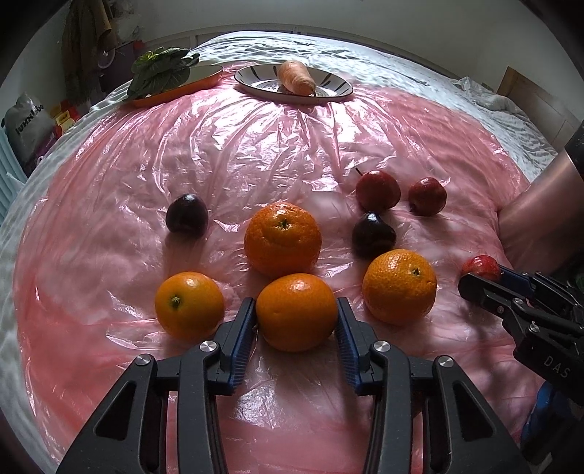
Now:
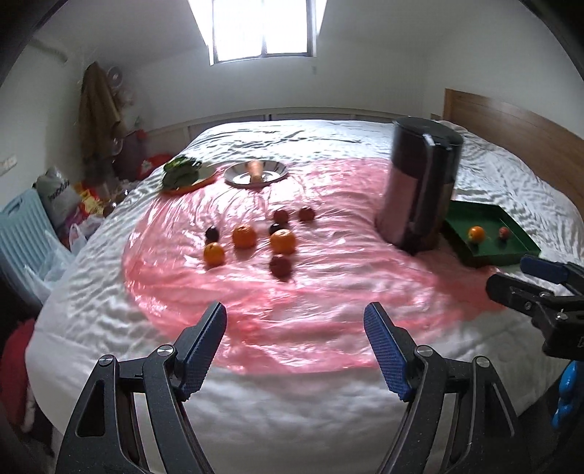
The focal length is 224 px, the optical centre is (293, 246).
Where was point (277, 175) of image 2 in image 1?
[333, 93]
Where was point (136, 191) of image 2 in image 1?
[94, 108]
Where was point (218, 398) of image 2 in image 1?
out of view
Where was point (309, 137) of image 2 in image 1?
[361, 58]
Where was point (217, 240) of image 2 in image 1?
[202, 236]
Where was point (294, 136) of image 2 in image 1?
[340, 53]
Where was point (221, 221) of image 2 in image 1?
[216, 176]
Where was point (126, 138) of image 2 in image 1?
[119, 49]
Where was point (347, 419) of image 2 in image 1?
out of view
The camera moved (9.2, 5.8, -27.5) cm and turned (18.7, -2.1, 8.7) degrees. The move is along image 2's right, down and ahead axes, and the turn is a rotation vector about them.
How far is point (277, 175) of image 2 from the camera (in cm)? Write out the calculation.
Same point in image 1: (333, 93)
Lens distortion: too large to triangulate
Depth ≈ 64.2 cm
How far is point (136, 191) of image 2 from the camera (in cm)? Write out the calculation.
Same point in image 1: (94, 108)
Lens distortion: too large to triangulate
Depth ≈ 62.5 cm
